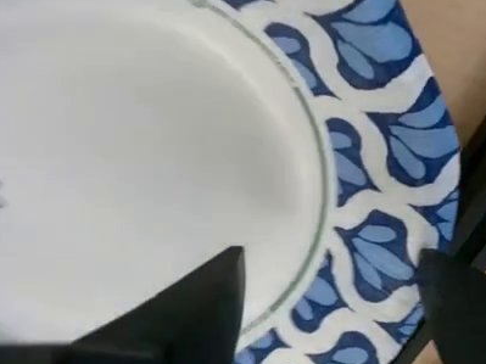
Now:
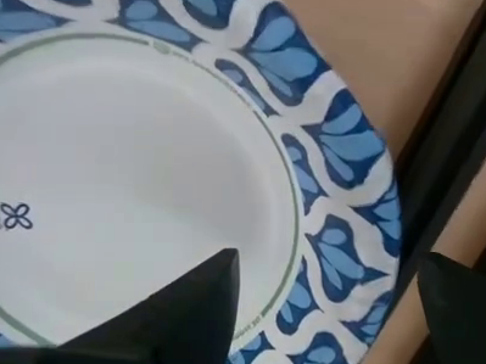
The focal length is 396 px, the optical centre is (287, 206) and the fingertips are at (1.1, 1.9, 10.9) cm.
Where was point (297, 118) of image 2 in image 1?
[364, 104]
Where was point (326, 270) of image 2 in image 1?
[361, 268]
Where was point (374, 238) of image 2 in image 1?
[428, 238]
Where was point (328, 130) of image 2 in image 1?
[406, 122]
